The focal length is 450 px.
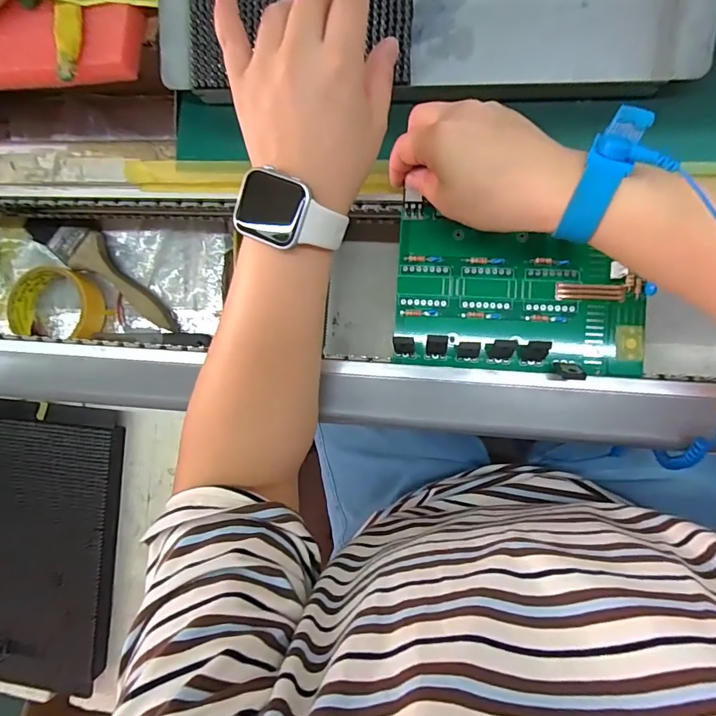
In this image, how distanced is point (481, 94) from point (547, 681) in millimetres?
367

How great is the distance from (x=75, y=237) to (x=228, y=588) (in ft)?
1.308

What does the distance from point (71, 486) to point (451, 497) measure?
0.518 metres

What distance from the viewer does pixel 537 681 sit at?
193 mm

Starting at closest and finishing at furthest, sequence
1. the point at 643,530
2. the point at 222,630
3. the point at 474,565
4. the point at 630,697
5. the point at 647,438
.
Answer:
the point at 630,697
the point at 222,630
the point at 474,565
the point at 643,530
the point at 647,438

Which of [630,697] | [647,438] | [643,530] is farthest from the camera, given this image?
[647,438]

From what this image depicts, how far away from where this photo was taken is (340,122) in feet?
0.751

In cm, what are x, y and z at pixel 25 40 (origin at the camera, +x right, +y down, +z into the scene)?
(-26.4, -25.2, 35.6)

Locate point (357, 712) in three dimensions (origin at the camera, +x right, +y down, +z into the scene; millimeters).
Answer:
(0, 148, 188)

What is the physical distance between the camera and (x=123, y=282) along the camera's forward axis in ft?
1.498

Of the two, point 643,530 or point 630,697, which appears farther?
point 643,530

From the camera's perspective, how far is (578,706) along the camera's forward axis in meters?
0.186

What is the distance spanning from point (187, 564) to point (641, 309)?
1.131ft

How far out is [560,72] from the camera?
1.072 feet

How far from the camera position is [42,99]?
45.5 cm

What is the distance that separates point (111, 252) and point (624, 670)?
0.531 m

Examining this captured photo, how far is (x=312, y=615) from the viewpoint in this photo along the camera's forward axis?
252 millimetres

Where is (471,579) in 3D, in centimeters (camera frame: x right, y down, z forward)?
(6.0, 11.7, 23.8)

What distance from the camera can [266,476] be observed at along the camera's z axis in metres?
0.294

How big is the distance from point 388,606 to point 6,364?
368mm

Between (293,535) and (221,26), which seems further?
(293,535)

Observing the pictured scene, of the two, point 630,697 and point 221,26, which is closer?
point 630,697

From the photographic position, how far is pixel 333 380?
334 millimetres
